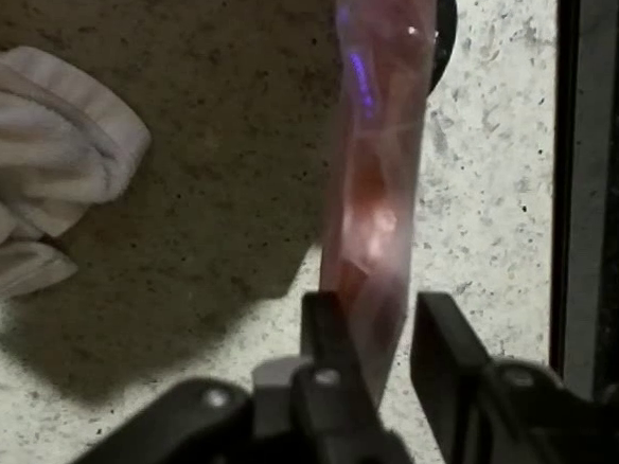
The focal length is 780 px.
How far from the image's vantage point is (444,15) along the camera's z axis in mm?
344

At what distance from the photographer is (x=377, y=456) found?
0.324 feet

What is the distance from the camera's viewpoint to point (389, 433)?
10.4 cm

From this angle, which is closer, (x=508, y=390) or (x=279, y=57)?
(x=508, y=390)

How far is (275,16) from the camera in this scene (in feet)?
1.100

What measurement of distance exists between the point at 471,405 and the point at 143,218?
27.0cm

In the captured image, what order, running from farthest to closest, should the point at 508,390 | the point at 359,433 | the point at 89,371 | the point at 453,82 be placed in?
the point at 89,371 → the point at 453,82 → the point at 508,390 → the point at 359,433

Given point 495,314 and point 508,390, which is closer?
point 508,390

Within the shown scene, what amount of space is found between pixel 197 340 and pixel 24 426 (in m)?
0.121

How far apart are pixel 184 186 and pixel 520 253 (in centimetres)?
19.0

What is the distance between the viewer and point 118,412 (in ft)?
1.484

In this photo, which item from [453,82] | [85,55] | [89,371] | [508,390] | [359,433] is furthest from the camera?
[89,371]

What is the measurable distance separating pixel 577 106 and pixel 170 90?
186 mm

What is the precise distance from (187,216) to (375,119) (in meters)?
0.228

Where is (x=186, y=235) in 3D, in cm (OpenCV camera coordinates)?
(-6.3, 0.2, 39.0)

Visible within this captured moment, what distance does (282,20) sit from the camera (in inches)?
13.25

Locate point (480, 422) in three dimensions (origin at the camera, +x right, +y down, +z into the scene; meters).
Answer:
(0.028, 0.031, 0.130)

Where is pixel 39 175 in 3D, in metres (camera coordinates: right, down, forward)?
(-0.121, -0.026, 0.340)

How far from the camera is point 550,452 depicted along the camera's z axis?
102 mm

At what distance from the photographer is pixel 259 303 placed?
16.62 inches

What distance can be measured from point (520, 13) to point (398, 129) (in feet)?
0.706

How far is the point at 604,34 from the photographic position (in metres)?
0.329

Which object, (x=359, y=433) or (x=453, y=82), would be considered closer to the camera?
(x=359, y=433)
